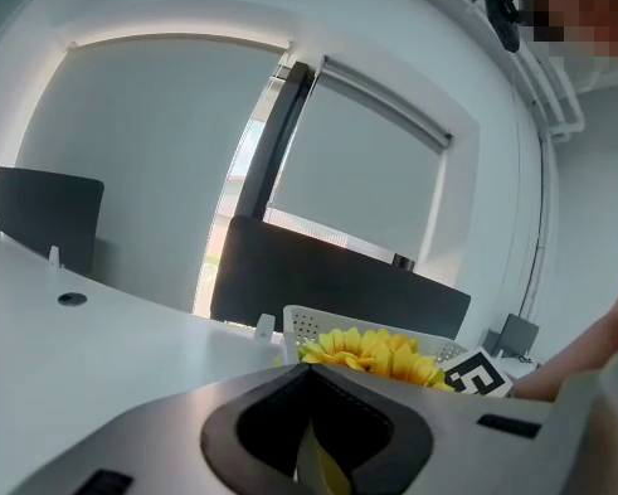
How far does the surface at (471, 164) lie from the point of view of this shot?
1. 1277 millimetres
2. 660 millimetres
2
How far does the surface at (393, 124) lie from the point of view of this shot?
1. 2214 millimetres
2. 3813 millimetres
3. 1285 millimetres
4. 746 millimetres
4
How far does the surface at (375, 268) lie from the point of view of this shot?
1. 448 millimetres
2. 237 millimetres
1
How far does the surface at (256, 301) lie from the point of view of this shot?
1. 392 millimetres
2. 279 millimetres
1
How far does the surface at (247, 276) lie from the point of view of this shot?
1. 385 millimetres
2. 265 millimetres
1
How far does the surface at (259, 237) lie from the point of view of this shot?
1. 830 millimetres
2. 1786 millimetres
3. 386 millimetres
3
